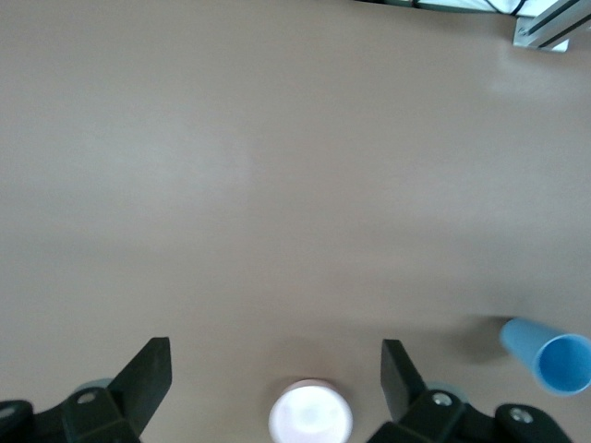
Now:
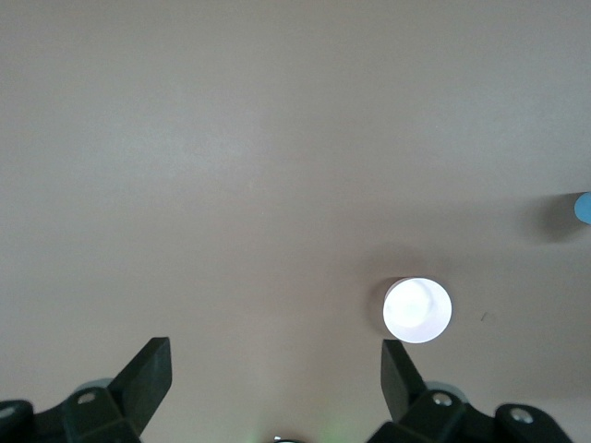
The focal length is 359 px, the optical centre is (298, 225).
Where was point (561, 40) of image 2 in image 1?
[506, 154]
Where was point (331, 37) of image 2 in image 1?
[262, 107]
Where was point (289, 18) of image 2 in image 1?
[220, 80]
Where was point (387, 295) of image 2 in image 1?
[283, 394]
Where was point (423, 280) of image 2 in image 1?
[325, 387]
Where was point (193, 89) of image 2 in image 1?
[105, 135]
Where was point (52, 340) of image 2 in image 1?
out of view
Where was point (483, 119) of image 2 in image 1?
[415, 222]
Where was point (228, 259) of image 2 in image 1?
[115, 326]
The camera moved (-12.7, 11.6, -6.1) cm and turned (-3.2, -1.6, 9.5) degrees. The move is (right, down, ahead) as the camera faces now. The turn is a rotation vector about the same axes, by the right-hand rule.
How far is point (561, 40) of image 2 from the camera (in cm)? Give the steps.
In image 1: (506, 154)
Lens distortion: small
Corrected for the turn = (506, 154) rotated by (3.2, 1.6, -9.5) degrees = (506, 96)
Parallax in y = 96 - 40 = 56 px
Pixels from centre = 96 - 225 = -129 px
Depth = (focal length * move down - pixels from centre * move ahead) / parallax = (359 * 11.6 - (-129) * (-6.1)) / 56 = (4164.4 - 786.9) / 56 = 3377.5 / 56 = 60.3 cm
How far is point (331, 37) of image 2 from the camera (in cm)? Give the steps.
In image 1: (262, 107)
Lens distortion: small
Corrected for the turn = (262, 107) rotated by (3.2, 1.6, -9.5) degrees = (250, 92)
Parallax in x = 250 - 331 = -81 px
Pixels from centre = 250 - 298 = -48 px
Depth = (focal length * move right - pixels from centre * move ahead) / parallax = (359 * (-12.7) - (-48) * (-6.1)) / (-81) = (-4559.3 - 292.8) / (-81) = -4852.1 / (-81) = 59.9 cm
